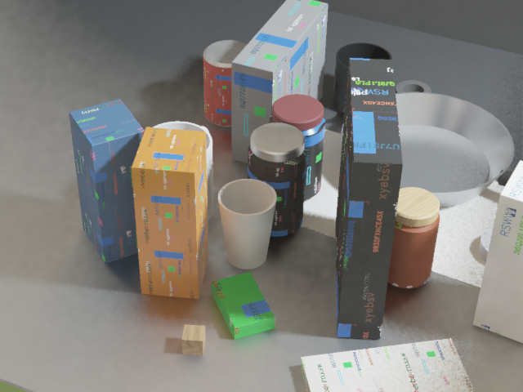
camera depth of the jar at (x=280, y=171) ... 1.25 m
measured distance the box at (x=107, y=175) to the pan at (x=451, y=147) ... 0.54 m
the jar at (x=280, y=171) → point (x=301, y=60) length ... 0.25 m
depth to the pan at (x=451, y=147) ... 1.47 m
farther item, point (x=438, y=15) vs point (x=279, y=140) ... Point (x=438, y=15)
